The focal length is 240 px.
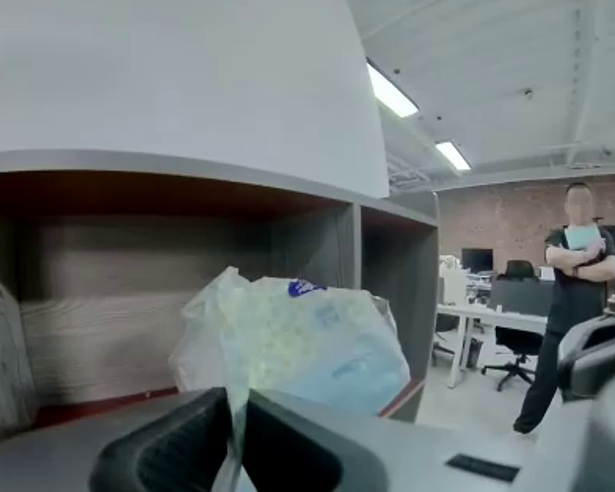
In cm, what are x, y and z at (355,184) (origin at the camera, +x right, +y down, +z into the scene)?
(9.4, -11.9, 47.4)

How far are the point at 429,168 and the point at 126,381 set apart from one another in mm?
5463

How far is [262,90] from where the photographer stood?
0.330m

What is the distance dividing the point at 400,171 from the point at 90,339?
17.384 ft

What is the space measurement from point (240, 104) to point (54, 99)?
9.10 inches

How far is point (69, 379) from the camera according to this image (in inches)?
5.17

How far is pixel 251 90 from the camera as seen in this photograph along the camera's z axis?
0.316m

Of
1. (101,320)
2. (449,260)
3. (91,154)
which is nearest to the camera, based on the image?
(91,154)

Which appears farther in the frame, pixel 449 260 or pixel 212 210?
pixel 449 260

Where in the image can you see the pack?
(295, 337)

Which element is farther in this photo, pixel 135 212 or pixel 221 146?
pixel 221 146

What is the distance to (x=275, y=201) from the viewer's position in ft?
0.679

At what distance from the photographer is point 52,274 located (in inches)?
5.34

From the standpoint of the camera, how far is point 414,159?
14.061 feet

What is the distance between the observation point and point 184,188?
14.4 cm

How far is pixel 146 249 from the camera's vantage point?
0.206 metres

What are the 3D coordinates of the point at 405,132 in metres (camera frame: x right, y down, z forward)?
(1.435, -1.597, 3.345)

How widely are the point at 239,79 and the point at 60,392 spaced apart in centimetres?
45.6
